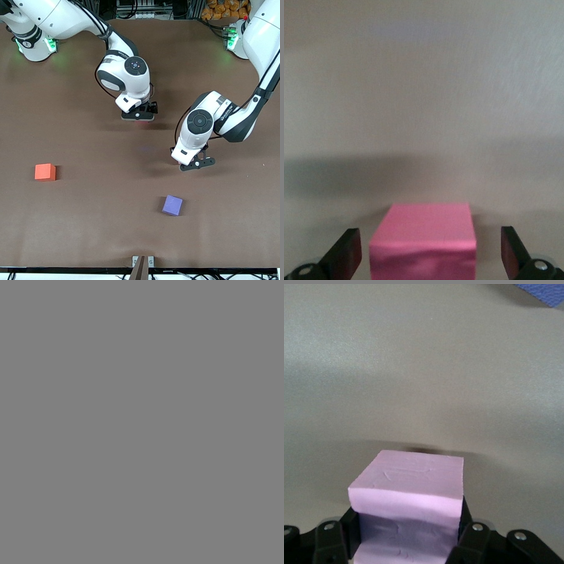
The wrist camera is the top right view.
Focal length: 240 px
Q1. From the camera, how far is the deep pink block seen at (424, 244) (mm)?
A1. 129mm.

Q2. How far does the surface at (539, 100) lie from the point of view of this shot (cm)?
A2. 17.3cm.

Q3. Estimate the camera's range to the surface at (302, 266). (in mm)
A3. 109mm.

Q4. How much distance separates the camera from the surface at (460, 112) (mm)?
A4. 181mm.

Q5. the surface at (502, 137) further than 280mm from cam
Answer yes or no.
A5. No.

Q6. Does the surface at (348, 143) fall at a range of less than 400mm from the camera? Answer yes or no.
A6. Yes.

